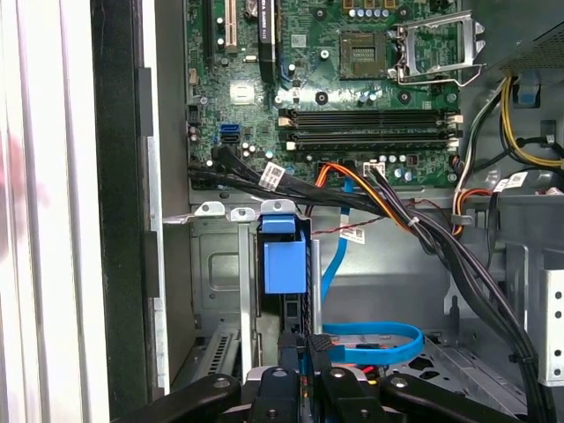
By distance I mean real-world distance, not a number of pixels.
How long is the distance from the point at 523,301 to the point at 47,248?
0.408 meters

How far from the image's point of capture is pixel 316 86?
0.315 m

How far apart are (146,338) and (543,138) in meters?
0.374

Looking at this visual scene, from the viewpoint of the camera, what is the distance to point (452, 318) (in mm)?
335

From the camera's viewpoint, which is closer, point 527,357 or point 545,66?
point 527,357

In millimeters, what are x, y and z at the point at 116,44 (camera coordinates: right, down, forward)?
(-73, -77, 156)

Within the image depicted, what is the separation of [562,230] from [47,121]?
1.384 ft

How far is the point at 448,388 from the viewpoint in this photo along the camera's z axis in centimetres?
25.4

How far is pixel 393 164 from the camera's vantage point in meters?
0.315

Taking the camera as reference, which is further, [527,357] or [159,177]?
[527,357]

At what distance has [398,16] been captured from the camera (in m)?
0.312

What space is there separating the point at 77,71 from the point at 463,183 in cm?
37.1

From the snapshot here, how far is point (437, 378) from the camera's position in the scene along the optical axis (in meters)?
0.269

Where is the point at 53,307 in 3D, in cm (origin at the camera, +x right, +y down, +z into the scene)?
(-22.0, 8.9, 33.6)

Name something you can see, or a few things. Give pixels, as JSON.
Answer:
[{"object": "blue flat cable", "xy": [381, 356]}]

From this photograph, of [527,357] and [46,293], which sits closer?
[527,357]

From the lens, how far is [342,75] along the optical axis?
31.3 cm

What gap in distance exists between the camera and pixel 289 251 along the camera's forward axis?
0.583 feet
